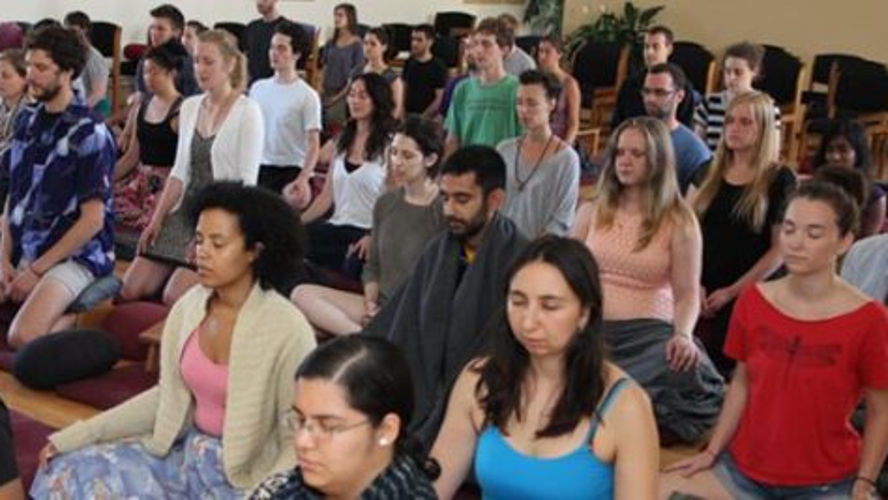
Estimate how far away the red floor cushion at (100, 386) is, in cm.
480.1
